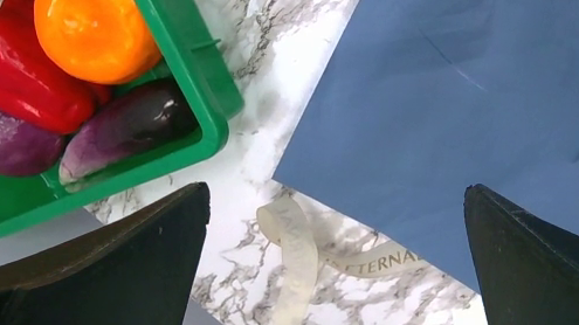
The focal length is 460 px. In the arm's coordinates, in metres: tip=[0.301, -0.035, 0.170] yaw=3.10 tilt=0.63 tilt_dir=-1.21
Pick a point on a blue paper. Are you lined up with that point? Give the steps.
Blue paper: at (531, 49)
Spot straight below the gripper: (411, 95)
Error right in the picture ≈ 0.069 m
Error up in the picture ≈ 0.032 m
Picture right, in the arm's axes = (cos(yaw), sin(yaw)) = (cos(3.10), sin(3.10)) = (-0.999, 0.042)
Picture up, in the arm's axes = (-sin(yaw), cos(yaw)) = (-0.042, -0.999)
Move = error right · picture right + error up · picture up = 0.069 · (-0.999, 0.042) + 0.032 · (-0.042, -0.999) = (-0.070, -0.029) m
Goal = tip + move = (0.301, -0.035) + (-0.070, -0.029) = (0.231, -0.064) m
Length of the move = √((-0.070)² + (-0.029)²) = 0.076 m
Lined up (within 0.02 m)? 0.076 ≥ 0.02, so no
